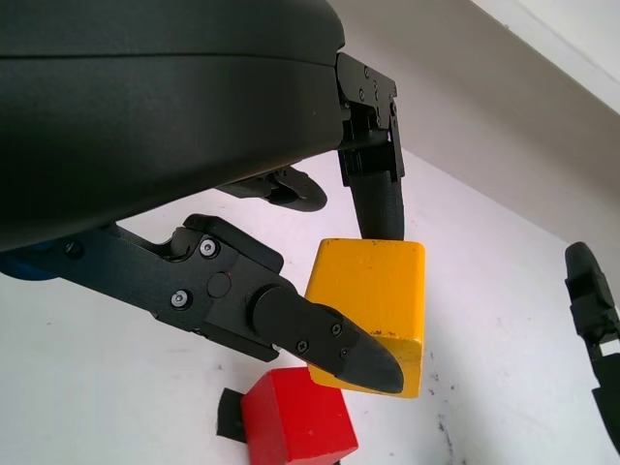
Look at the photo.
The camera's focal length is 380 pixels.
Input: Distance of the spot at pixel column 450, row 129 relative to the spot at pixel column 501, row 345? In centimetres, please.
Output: Roughly 32.5 cm.
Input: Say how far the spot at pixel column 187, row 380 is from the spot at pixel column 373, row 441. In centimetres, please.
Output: Around 13.5 cm, point to point.
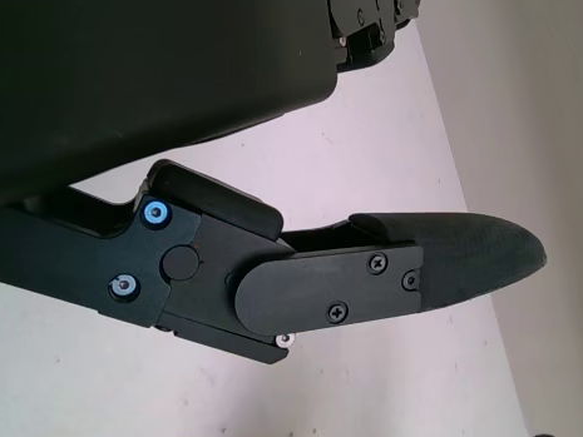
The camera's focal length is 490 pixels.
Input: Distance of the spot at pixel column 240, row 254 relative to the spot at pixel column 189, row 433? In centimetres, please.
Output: Roughly 16.7 cm.
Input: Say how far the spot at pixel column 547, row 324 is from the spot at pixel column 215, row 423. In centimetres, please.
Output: Around 47.3 cm, point to point.
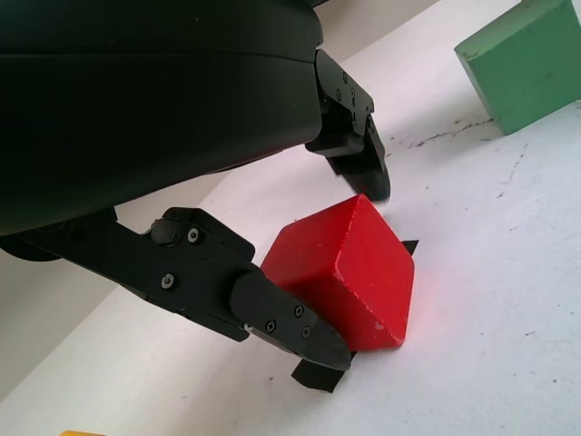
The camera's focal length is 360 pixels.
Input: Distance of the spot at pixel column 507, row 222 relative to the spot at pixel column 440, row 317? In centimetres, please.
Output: Roughly 5.0 cm.
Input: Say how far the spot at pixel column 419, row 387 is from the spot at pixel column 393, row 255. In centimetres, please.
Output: Around 4.8 cm, point to point.
